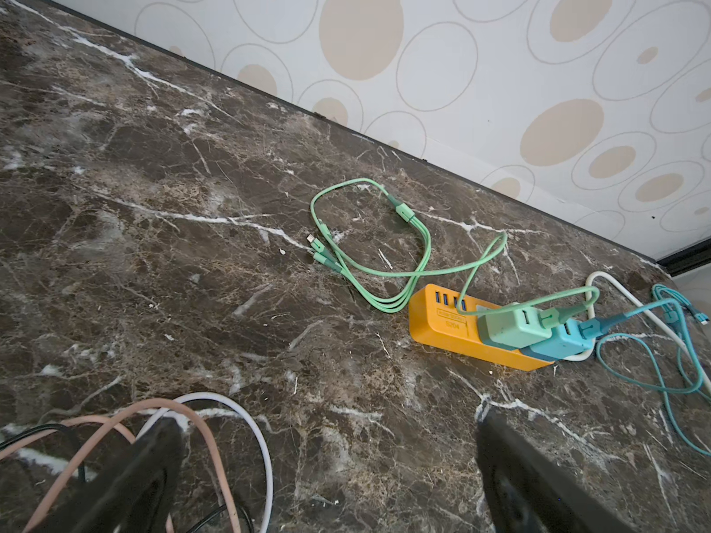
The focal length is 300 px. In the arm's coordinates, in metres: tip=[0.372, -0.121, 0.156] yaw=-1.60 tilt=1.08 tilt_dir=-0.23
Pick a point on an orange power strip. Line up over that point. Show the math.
Orange power strip: pixel (439, 328)
Spot straight below the gripper: (249, 459)
Error right in the image ≈ 0.159 m
Error up in the image ≈ 0.100 m
Image right, in the arm's axes = (cos(yaw), sin(yaw)) = (cos(-1.60), sin(-1.60)) = (-0.029, -1.000)
Image up, in the arm's axes = (-sin(yaw), cos(yaw)) = (1.000, -0.029)
Move = error right × image right + error up × image up = 0.159 × (-0.029, -1.000) + 0.100 × (1.000, -0.029) = (0.095, -0.162) m
Target = tip + move = (0.372, -0.121) + (0.095, -0.162) = (0.467, -0.283) m
Distance to move = √(0.095² + (-0.162)²) = 0.188 m
Already lined up (within 0.02 m)? 0.188 ≥ 0.02, so no
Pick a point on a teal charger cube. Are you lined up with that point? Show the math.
Teal charger cube: pixel (516, 328)
Spot straight below the gripper: (249, 459)
Error right in the image ≈ 0.204 m
Error up in the image ≈ 0.090 m
Image right, in the arm's axes = (cos(yaw), sin(yaw)) = (cos(-1.60), sin(-1.60)) = (-0.029, -1.000)
Image up, in the arm's axes = (-sin(yaw), cos(yaw)) = (1.000, -0.029)
Move = error right × image right + error up × image up = 0.204 × (-0.029, -1.000) + 0.090 × (1.000, -0.029) = (0.084, -0.207) m
Target = tip + move = (0.372, -0.121) + (0.084, -0.207) = (0.456, -0.328) m
Distance to move = √(0.084² + (-0.207)²) = 0.223 m
Lined up (within 0.02 m)? 0.223 ≥ 0.02, so no
